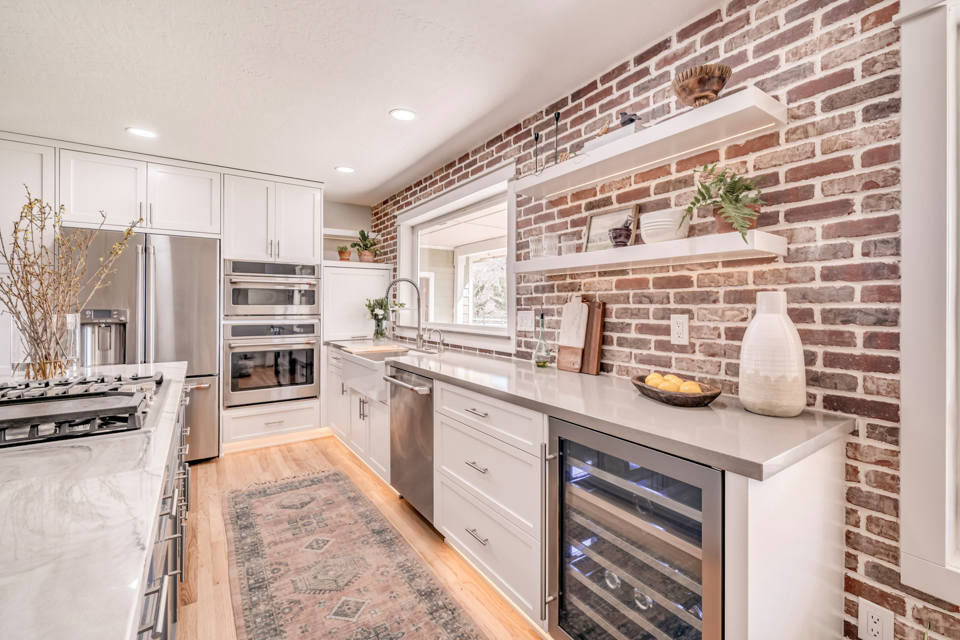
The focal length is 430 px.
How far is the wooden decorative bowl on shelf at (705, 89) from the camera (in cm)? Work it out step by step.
Endpoints: (674, 93), (731, 70)
Physical size ≈ 20.7 cm
Apparent size = √((731 − 674)² + (93 − 70)²) = 61 px
Distance = focal length × physical size ÷ apparent size = 430 × 20.7 ÷ 61 = 145.9 cm
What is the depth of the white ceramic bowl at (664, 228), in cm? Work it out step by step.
Endpoints: (639, 228), (689, 221)
Physical size ≈ 19.4 cm
Apparent size = √((689 − 639)² + (228 − 221)²) = 50 px
Distance = focal length × physical size ÷ apparent size = 430 × 19.4 ÷ 50 = 166.8 cm
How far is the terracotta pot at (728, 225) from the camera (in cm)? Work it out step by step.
Endpoints: (712, 216), (760, 212)
Physical size ≈ 16.0 cm
Apparent size = √((760 − 712)² + (216 − 212)²) = 48 px
Distance = focal length × physical size ÷ apparent size = 430 × 16.0 ÷ 48 = 143.3 cm
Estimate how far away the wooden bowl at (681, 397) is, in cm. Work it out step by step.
Endpoints: (631, 382), (721, 392)
Physical size ≈ 29.5 cm
Apparent size = √((721 − 631)² + (392 − 382)²) = 91 px
Distance = focal length × physical size ÷ apparent size = 430 × 29.5 ÷ 91 = 139.4 cm
